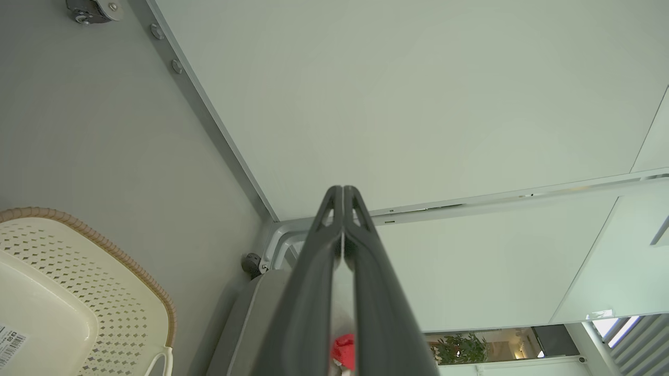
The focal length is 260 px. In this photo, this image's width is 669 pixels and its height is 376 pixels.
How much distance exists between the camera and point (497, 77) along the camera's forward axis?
0.572 metres

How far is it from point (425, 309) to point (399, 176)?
81.3cm

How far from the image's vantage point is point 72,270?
0.303 m

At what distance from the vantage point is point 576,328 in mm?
3210

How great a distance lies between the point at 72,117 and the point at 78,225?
0.876 feet

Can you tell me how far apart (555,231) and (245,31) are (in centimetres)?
108.5

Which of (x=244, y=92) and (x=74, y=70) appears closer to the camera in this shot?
(x=74, y=70)

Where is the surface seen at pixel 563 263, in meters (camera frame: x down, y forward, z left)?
(0.313, 0.935, -0.856)

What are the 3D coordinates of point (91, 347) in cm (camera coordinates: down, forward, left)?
(24.3, 34.9, 35.6)

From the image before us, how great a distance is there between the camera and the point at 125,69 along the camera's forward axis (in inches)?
20.14

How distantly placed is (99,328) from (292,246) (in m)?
0.642

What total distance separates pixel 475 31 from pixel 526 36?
10.6 cm

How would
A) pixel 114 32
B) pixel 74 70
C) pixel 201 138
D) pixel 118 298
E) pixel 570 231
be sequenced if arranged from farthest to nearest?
pixel 570 231, pixel 201 138, pixel 114 32, pixel 74 70, pixel 118 298

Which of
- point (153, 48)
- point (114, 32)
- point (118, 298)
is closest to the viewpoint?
point (118, 298)

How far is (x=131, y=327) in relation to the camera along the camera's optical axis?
36.3cm

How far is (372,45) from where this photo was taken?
54.9 cm

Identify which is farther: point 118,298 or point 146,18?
point 146,18

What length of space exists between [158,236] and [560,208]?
3.574 ft

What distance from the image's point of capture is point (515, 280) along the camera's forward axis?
3.362 ft

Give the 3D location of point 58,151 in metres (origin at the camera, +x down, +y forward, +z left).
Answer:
(-0.046, 0.378, 0.433)

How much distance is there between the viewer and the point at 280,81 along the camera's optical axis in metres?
0.609

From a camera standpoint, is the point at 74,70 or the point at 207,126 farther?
the point at 207,126

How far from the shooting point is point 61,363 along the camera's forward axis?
0.321 meters
